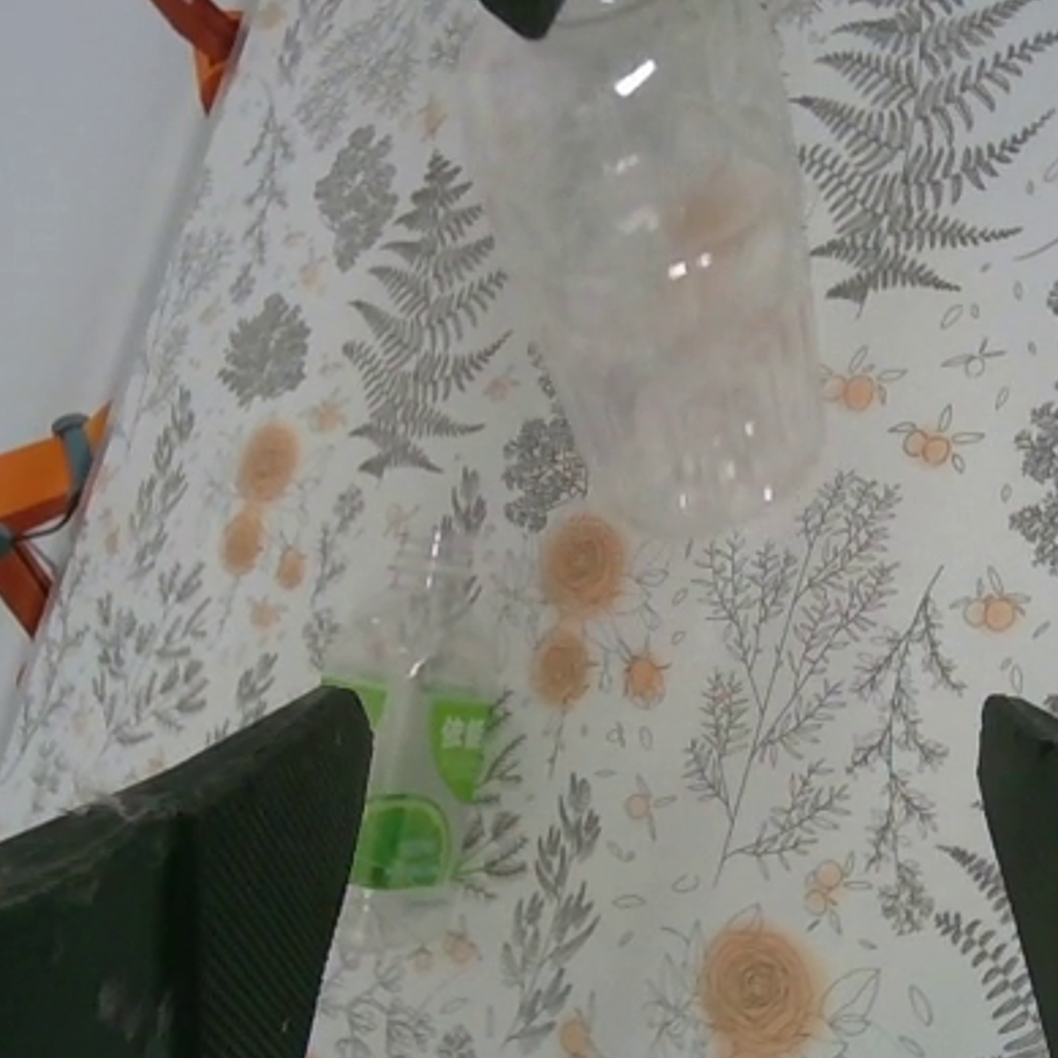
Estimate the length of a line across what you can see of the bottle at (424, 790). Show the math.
Physical size ≈ 16.0 cm
Opposite edges: (397, 561), (441, 931)
Apparent size = √((441 - 397)² + (931 - 561)²) = 373 px
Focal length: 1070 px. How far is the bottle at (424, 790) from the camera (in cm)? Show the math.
Distance = focal length × physical size / apparent size = 1070 × 16.0 / 373 = 45.9 cm
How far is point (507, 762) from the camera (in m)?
0.433
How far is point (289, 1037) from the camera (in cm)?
11.7
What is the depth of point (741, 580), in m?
0.397
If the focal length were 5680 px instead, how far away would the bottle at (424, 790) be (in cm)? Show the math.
Distance = focal length × physical size / apparent size = 5680 × 16.0 / 373 = 243.6 cm
